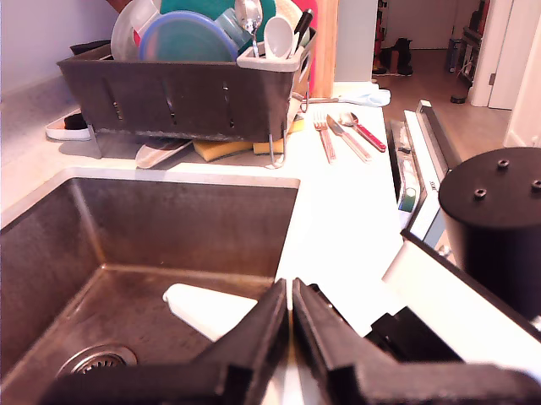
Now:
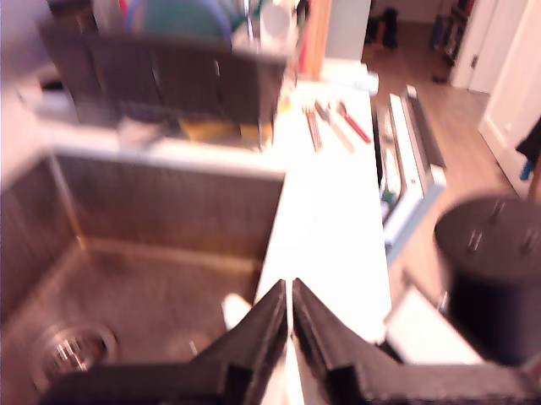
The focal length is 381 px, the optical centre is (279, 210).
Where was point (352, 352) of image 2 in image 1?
on the gripper
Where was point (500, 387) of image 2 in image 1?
on the gripper
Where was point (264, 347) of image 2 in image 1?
on the gripper
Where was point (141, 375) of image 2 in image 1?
on the gripper
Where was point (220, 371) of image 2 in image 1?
on the gripper
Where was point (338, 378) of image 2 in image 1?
on the gripper
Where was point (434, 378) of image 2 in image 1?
on the gripper
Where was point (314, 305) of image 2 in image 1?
on the gripper
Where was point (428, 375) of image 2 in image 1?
on the gripper
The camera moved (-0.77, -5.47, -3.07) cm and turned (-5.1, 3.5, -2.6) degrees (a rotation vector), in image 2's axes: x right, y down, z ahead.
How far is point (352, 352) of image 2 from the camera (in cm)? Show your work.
Same point in image 1: it moves with the camera, so can't triangulate
Depth by eye ≈ 8.3 cm
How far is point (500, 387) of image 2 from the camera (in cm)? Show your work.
Same point in image 1: it moves with the camera, so can't triangulate
Depth by eye ≈ 5.3 cm
